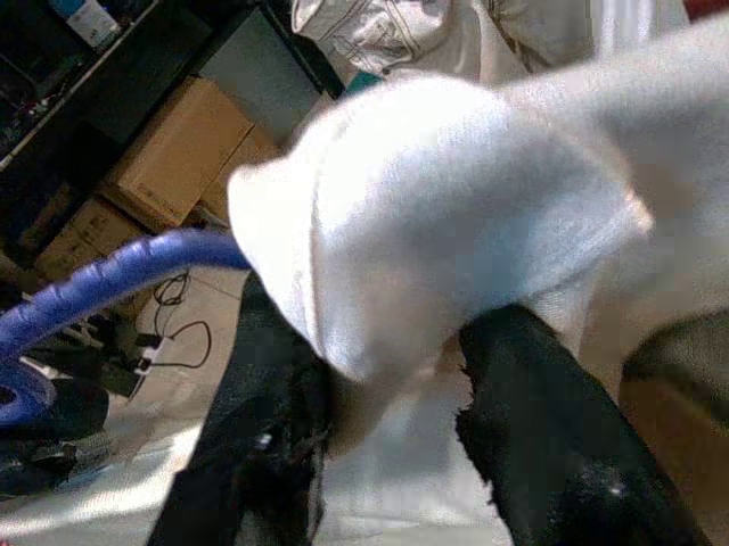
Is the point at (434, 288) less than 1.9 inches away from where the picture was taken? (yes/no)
no
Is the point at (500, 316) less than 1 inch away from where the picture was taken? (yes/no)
no
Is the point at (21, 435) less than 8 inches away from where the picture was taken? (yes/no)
yes
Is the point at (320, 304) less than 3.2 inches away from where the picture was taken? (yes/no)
yes
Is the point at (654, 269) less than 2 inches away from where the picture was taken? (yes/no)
no
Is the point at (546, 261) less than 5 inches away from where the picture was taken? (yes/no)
yes
